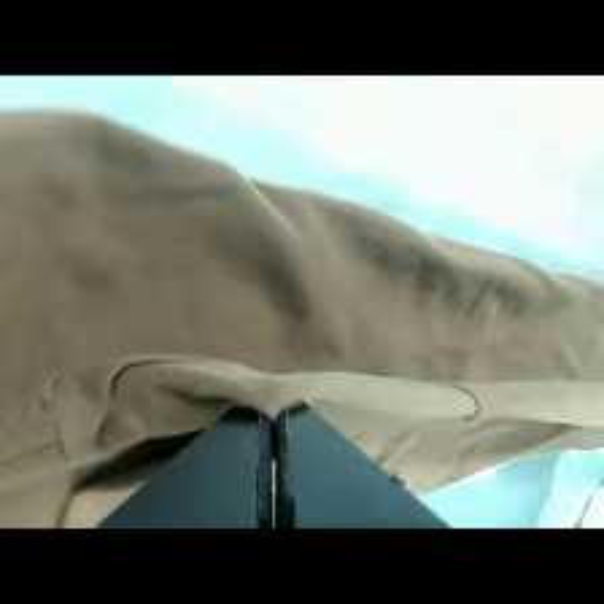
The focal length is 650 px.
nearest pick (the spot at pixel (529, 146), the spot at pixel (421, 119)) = spot at pixel (421, 119)
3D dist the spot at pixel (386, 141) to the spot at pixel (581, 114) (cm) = 21
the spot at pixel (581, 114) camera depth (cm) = 45
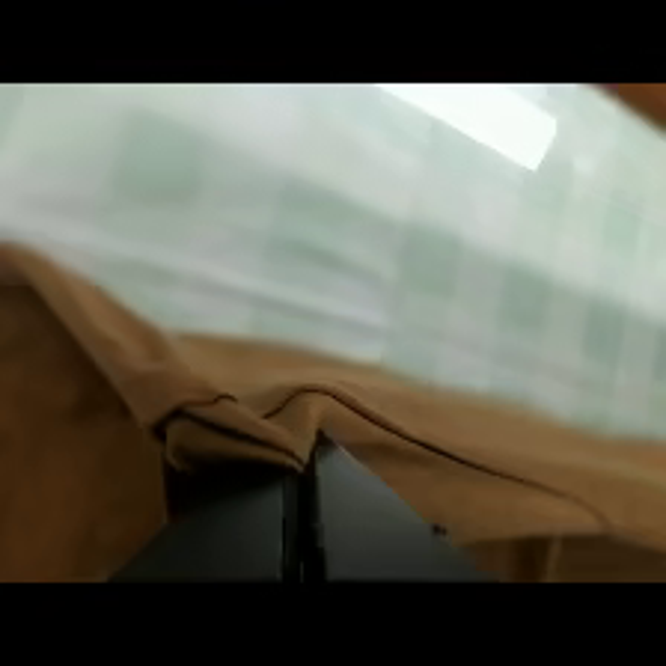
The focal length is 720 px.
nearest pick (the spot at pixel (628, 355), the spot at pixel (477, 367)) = spot at pixel (477, 367)
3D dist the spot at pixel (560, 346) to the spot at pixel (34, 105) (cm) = 31
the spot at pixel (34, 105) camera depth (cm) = 27
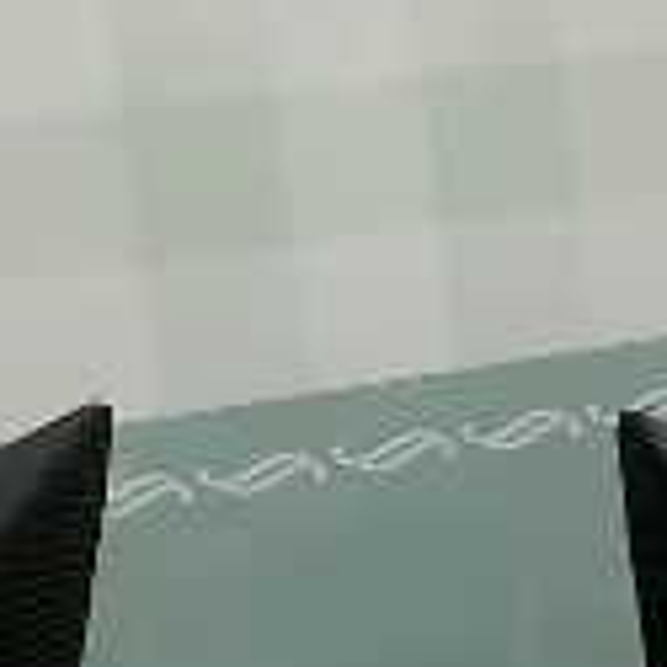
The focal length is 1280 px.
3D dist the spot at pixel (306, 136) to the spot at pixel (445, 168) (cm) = 4
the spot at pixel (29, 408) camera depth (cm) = 33
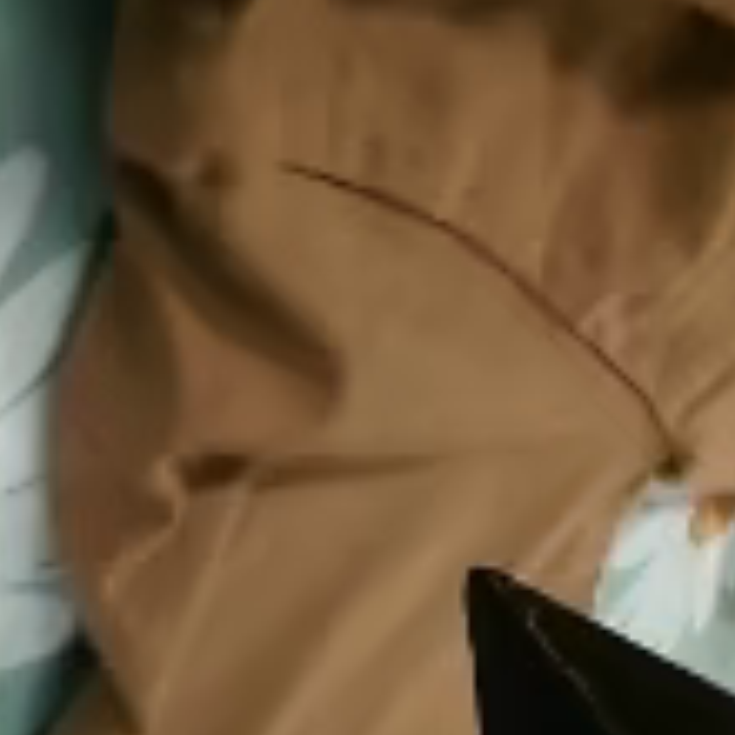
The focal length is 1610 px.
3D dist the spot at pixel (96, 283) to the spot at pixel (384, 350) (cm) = 6
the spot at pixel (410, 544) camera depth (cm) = 30
